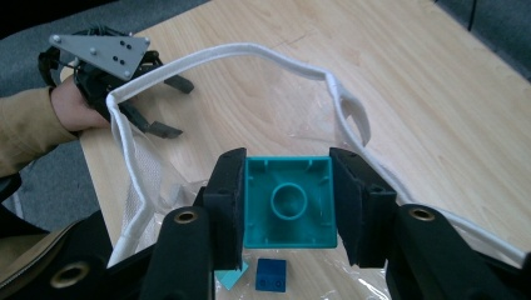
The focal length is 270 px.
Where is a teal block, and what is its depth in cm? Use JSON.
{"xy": [288, 201], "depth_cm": 9.2}
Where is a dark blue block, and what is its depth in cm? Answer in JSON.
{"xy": [272, 274], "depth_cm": 28.4}
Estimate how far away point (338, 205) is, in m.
0.088
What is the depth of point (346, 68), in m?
0.410
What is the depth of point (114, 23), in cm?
136.3
